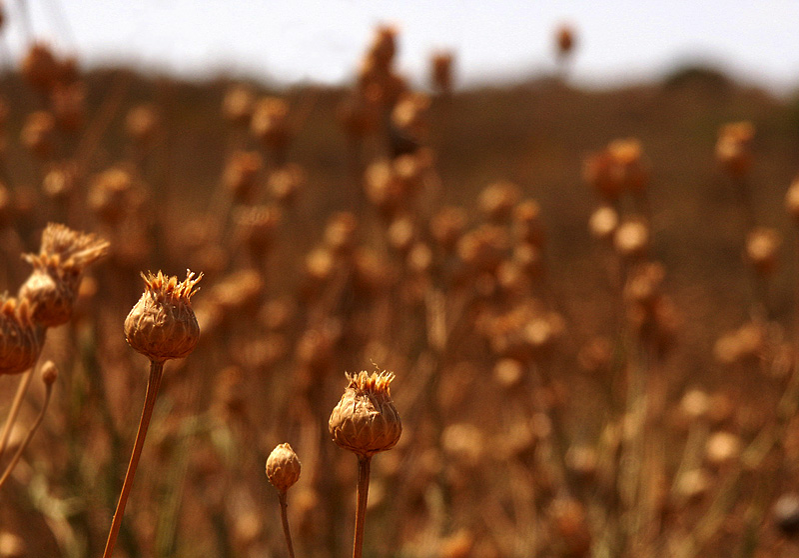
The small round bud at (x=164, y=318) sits 24 cm from the camera.
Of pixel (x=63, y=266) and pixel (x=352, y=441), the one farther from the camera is pixel (x=63, y=266).
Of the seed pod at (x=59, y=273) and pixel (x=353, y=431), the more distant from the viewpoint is the seed pod at (x=59, y=273).
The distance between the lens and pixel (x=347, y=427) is 24 cm.
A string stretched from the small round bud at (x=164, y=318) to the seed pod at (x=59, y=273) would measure 6 cm.
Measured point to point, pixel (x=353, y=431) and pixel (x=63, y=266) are 9 cm apart.
